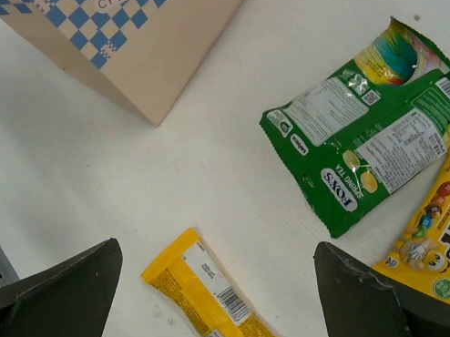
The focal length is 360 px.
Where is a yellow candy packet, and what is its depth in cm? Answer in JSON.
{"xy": [187, 272], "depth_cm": 32.1}
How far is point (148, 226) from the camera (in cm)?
36.0
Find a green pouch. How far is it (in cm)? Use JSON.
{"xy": [358, 134], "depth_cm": 30.5}
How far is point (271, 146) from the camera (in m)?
0.350
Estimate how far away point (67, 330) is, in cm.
10.2
